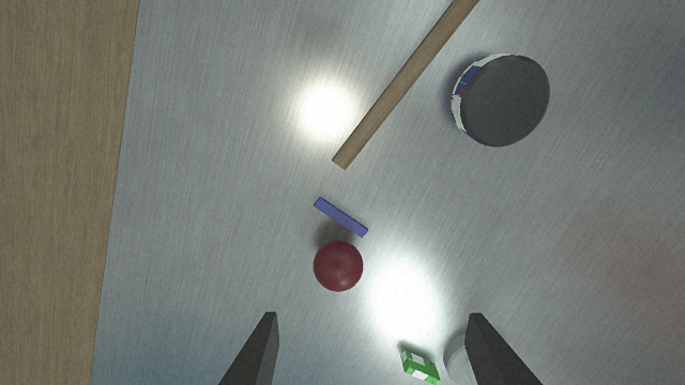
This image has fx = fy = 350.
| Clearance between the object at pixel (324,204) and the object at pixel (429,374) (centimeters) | 19.6 |
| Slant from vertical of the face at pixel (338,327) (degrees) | 90 |
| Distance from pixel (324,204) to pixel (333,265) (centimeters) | 6.7 |
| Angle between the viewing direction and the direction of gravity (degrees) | 24 |
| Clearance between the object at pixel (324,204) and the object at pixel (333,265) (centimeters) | 1.3 |
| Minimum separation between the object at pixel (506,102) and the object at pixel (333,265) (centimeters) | 16.7 |
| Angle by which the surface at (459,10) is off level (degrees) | 0 |
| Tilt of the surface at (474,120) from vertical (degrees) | 89 |
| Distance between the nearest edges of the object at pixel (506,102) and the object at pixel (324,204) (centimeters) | 14.8 |
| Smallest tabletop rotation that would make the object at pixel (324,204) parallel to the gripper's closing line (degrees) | 38 |
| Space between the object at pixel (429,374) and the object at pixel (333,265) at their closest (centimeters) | 16.1 |
